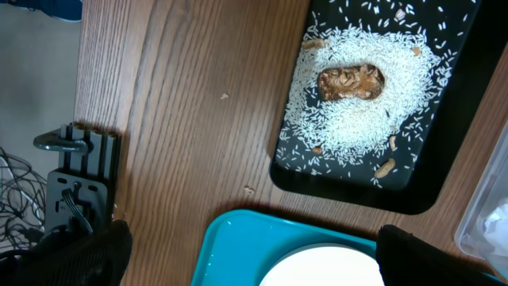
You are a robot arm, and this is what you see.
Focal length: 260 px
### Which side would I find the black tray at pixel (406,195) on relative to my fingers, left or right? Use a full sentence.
Measured against the claw, the black tray at pixel (406,195) lies right.

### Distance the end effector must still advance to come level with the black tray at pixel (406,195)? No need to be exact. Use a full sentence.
Along the gripper's pointing direction, the black tray at pixel (406,195) lies ahead of the fingertips by 18 cm.

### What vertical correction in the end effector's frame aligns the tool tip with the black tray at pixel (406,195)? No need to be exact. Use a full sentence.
The TCP, moving up or down in the gripper frame to center on the black tray at pixel (406,195), needs to go 12 cm down.

